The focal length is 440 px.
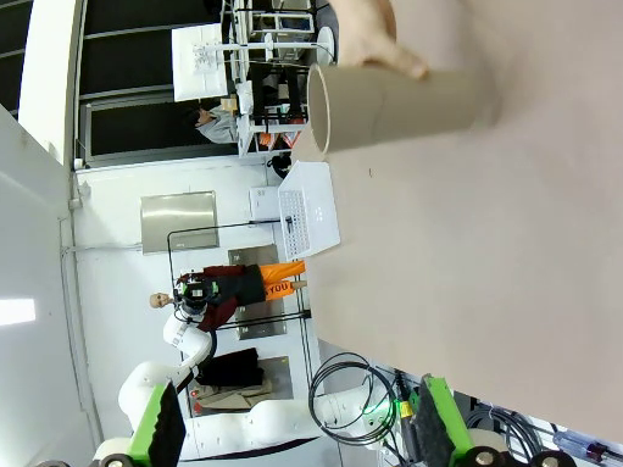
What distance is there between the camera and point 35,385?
2750 mm

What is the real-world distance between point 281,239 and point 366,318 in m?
3.66

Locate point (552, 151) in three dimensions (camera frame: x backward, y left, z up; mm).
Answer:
(-370, -228, 80)

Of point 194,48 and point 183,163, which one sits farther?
point 183,163

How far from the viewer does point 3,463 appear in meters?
1.97

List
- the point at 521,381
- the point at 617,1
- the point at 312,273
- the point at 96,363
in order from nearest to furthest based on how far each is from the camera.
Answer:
the point at 617,1
the point at 521,381
the point at 312,273
the point at 96,363

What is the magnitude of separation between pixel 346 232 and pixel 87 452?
3890mm

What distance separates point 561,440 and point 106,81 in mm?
4831

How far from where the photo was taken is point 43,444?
2.62 m

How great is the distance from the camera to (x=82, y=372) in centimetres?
370.7

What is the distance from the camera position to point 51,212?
3.54 m

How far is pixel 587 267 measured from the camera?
342mm

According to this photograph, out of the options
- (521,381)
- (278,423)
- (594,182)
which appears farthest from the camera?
(278,423)

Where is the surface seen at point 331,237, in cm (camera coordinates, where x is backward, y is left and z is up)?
(-103.7, -4.6, -0.8)

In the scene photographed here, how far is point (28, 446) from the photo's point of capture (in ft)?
7.81

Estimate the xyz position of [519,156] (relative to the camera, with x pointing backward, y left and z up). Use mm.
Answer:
(-418, -215, 81)

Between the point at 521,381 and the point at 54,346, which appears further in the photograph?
the point at 54,346

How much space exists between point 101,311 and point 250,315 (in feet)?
4.96

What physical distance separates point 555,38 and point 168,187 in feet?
14.10

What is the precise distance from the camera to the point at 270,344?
4314 mm

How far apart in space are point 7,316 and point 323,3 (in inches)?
134.50

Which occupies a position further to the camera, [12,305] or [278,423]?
[12,305]

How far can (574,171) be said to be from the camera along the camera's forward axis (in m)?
0.35
